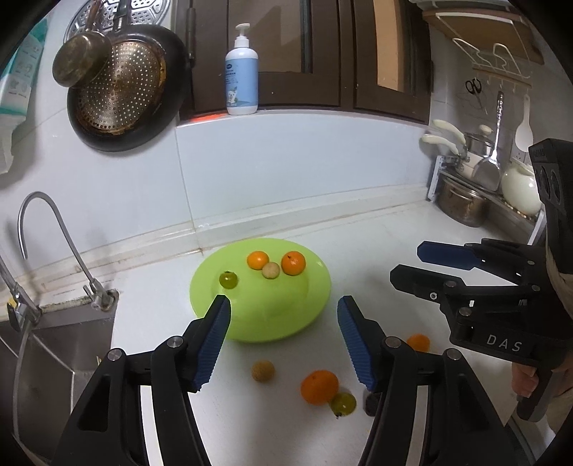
If a camera's view just spans the green plate at (267,309), would the green fruit at (343,405) at that same distance fit inside it too? Return JSON. Answer: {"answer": "yes"}
Which would take less wrapping paper to cover completely, the green plate at (267,309) or the green fruit at (343,405)? Return JSON. Answer: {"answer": "the green fruit"}
